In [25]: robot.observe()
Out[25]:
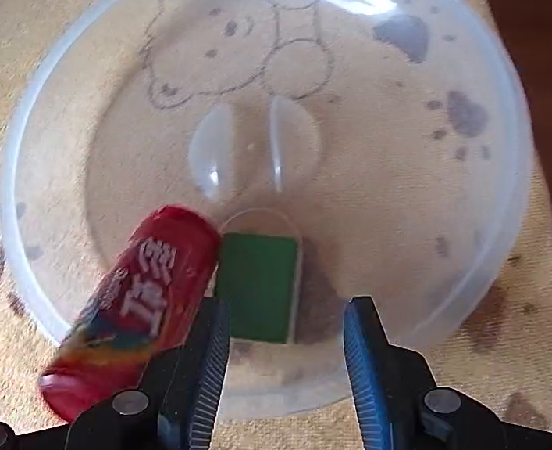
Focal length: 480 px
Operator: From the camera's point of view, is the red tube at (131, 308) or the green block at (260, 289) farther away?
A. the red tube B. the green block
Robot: B
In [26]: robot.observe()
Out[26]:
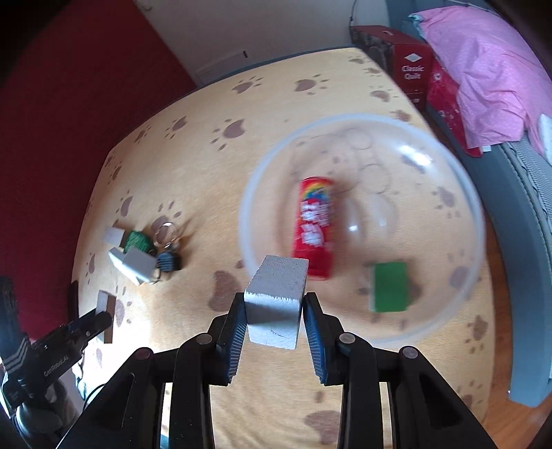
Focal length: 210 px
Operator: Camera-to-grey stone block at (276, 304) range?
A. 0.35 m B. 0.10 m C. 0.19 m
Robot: B
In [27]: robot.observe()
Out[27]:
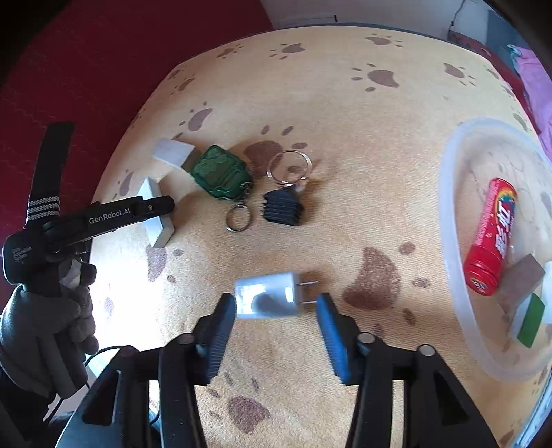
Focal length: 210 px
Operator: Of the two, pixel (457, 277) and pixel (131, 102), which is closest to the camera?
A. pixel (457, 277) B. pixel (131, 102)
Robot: A
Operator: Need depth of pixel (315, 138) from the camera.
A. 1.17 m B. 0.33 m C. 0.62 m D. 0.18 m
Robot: D
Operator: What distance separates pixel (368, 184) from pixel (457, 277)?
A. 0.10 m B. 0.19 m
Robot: A
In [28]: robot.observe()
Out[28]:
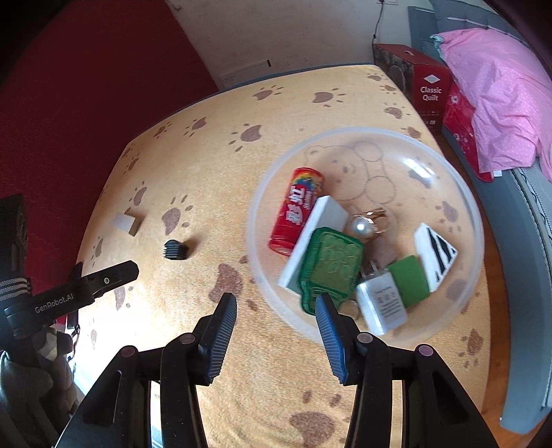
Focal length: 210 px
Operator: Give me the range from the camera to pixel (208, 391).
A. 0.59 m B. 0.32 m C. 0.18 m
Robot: C
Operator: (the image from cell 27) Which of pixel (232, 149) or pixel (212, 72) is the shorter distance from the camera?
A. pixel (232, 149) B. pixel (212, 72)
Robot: A
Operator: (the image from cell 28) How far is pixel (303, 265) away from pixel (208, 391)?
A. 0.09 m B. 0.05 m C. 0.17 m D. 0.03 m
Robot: C
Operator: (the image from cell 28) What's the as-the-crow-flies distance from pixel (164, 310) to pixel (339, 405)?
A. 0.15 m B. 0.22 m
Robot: B
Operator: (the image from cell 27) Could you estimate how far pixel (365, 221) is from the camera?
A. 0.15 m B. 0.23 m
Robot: A
